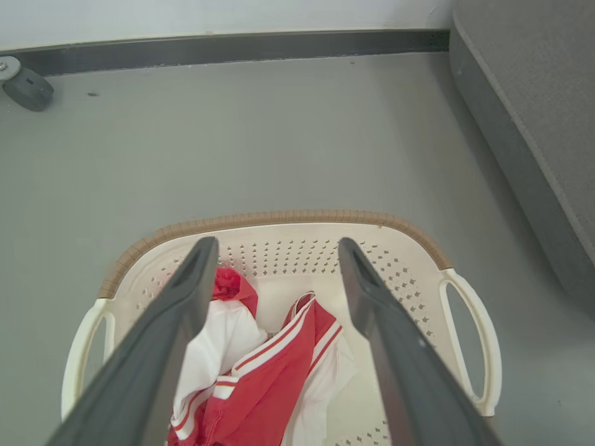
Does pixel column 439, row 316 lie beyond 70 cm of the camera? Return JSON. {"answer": false}
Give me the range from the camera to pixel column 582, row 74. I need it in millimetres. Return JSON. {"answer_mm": 338}
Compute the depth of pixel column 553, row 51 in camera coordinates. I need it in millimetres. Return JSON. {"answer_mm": 363}
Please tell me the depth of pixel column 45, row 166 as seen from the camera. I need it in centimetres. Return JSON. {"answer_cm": 40.2}
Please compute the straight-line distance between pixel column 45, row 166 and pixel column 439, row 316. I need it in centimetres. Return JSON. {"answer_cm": 53.7}
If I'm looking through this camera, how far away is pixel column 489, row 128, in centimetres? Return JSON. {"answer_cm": 47.9}
